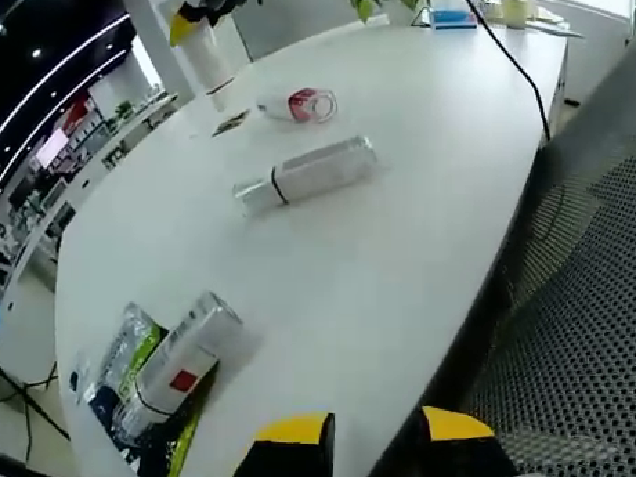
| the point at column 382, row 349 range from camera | 138 mm. |
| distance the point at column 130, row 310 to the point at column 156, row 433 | 140 mm. |
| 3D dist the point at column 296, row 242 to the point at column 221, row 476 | 164 mm. |
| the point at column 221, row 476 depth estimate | 118 mm. |
